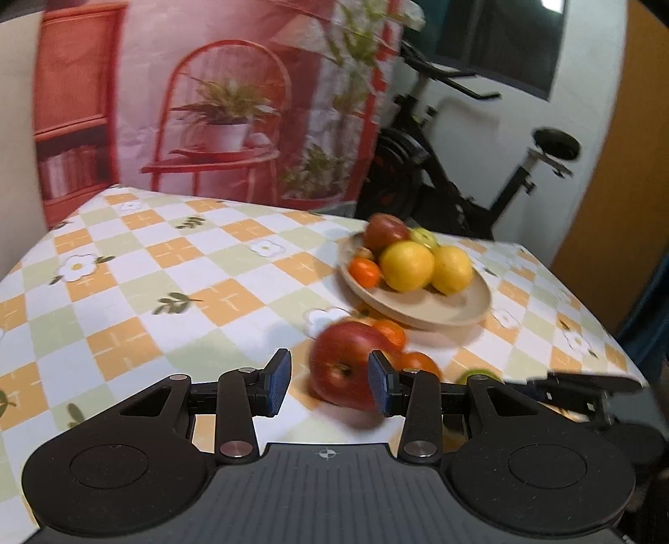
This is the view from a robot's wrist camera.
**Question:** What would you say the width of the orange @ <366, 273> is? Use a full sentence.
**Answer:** The orange @ <366, 273> measures 3.9 centimeters across.

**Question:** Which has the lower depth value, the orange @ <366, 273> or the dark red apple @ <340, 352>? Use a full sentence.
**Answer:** Of the orange @ <366, 273> and the dark red apple @ <340, 352>, the camera is closer to the dark red apple.

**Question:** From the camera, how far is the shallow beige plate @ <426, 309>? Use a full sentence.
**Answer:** The estimated depth of the shallow beige plate @ <426, 309> from the camera is 34.2 centimeters.

